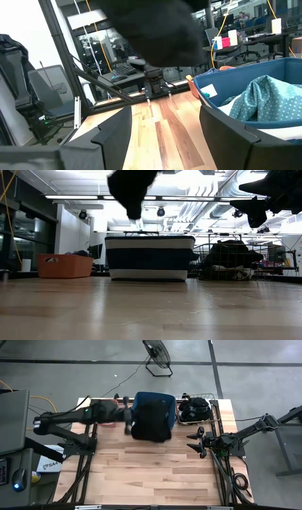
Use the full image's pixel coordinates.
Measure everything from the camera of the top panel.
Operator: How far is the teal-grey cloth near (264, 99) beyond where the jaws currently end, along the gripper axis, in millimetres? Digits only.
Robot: 169
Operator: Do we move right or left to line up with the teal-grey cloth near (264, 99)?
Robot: right
